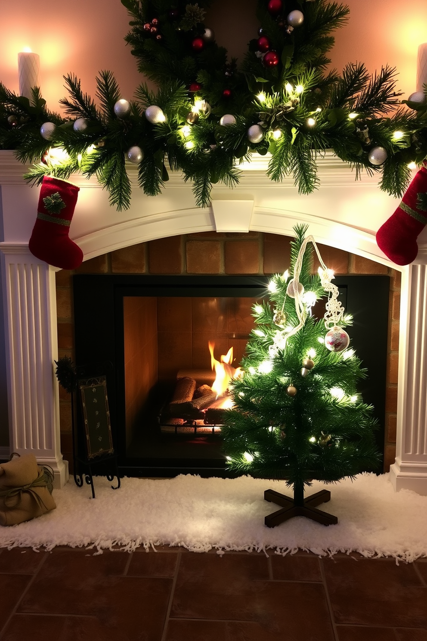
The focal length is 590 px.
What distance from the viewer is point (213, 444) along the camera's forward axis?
112 inches

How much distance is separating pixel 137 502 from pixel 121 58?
1.86 m

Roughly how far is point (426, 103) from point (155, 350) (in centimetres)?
165

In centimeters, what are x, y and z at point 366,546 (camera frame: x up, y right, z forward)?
(-83, 56, 216)

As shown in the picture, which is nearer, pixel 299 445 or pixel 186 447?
pixel 299 445

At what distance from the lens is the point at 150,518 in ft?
7.74

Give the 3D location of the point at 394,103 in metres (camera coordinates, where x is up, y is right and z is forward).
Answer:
(0.77, 0.64, 2.07)

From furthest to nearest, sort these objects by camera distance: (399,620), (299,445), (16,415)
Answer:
1. (16,415)
2. (299,445)
3. (399,620)

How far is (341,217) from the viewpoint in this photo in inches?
95.4

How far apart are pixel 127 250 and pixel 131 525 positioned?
1165mm

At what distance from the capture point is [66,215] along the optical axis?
235 cm

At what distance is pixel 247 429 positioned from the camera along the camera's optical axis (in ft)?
7.53

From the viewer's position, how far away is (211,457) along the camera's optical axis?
2.78 metres

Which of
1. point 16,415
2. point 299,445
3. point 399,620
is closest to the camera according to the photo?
point 399,620

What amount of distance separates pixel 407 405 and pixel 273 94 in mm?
1389

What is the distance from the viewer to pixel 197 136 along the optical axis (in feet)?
6.73

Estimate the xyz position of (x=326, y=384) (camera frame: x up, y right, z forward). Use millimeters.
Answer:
(-243, 431, 2244)

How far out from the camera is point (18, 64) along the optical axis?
2.35 m

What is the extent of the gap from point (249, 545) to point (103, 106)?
1.70m

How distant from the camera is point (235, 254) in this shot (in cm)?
260

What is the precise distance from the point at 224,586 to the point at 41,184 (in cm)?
166

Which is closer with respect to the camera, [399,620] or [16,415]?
[399,620]

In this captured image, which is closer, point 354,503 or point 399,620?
point 399,620
